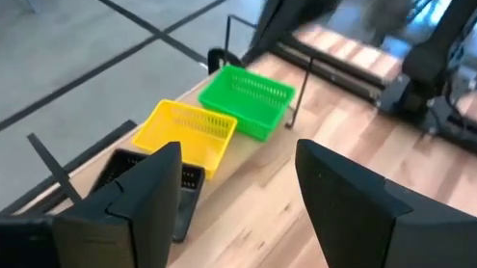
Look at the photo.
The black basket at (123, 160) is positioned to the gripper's left.
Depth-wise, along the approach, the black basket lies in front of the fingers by 351 mm.
